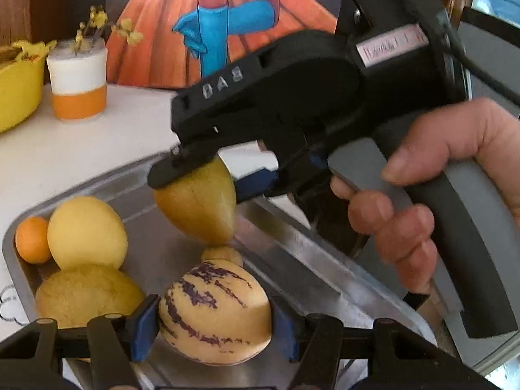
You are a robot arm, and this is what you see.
To fit around the striped fruit located at [215, 314], the fingers should spread 46 mm.
For the metal tray located at [288, 258] versus the striped fruit located at [215, 314], the deeper object is the metal tray.
